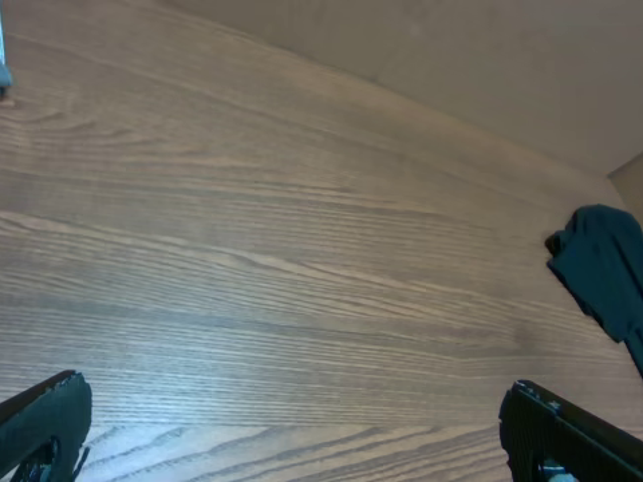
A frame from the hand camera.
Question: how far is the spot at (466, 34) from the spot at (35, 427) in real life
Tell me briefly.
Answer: Somewhere around 29.4 in.

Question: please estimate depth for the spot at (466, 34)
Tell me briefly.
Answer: Depth: 26.6 in.

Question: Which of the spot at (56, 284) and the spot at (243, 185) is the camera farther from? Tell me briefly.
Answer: The spot at (243, 185) sits farther back.

